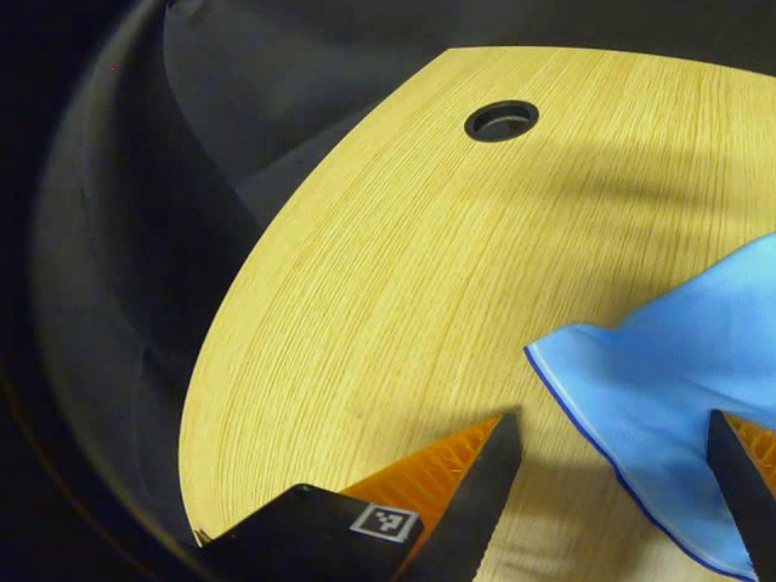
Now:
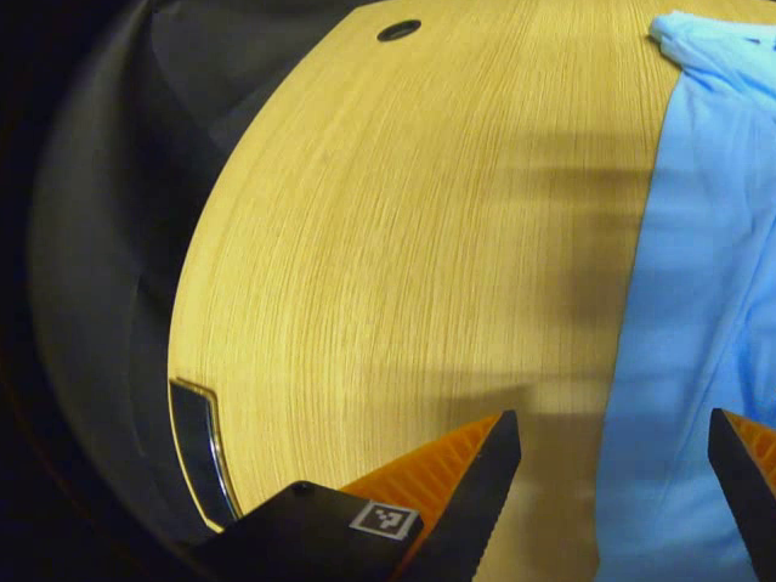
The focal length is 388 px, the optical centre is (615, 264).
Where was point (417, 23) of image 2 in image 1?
[538, 106]
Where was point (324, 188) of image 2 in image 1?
[358, 450]
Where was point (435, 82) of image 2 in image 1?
[567, 271]
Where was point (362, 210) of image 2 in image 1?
hidden
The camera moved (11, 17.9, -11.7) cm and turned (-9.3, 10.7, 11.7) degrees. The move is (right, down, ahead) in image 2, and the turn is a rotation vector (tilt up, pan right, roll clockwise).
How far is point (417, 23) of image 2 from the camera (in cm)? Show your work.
Match in image 1: (538, 106)
Lens distortion: too large to triangulate
Depth ≈ 35.1 cm
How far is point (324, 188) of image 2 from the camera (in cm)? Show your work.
Match in image 1: (358, 450)
Lens distortion: too large to triangulate
Depth ≈ 24.9 cm
